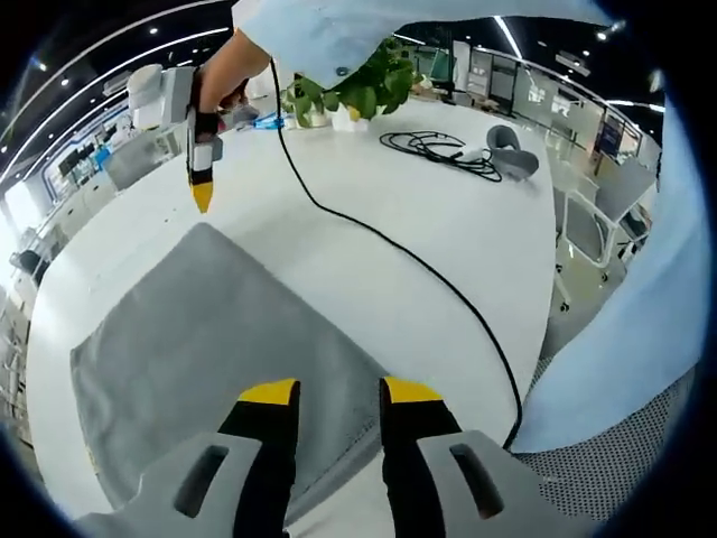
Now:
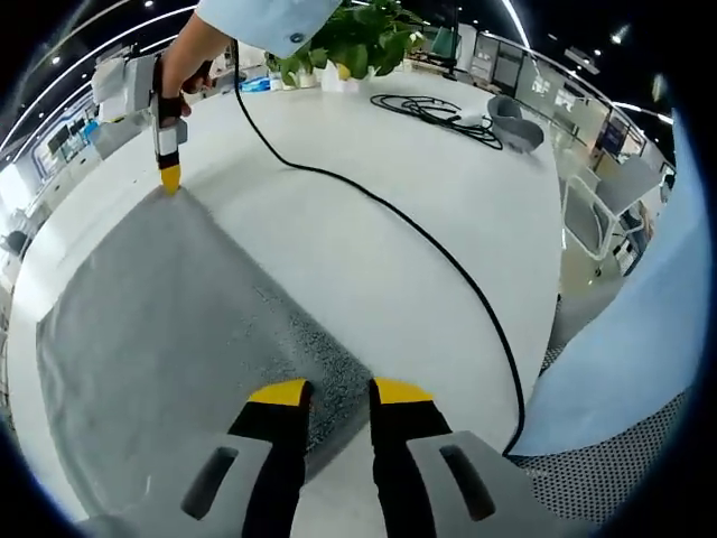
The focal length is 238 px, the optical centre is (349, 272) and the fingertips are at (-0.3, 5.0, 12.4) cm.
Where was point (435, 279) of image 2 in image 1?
[442, 304]
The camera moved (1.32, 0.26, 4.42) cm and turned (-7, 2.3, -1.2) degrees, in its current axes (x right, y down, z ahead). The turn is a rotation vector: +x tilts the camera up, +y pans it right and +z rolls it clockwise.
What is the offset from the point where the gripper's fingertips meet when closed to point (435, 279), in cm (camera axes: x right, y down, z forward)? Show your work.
Same point in image 1: (442, 304)
Lens distortion: small
Without the rotation = (442, 304) rotated by (7, -2.3, 1.2) degrees = (430, 276)
Parallax in x = 430 - 435 = -5 px, too small to triangulate
Estimated depth: about 17.4 cm
Right of the camera: about 6.6 cm
Down from the camera: about 0.5 cm
Offset = (right, down, depth) - fingertips = (6.6, 0.5, 17.4) - (-0.3, 5.0, 12.4) = (6.9, -4.5, 5.0) cm
Between the fingers? no
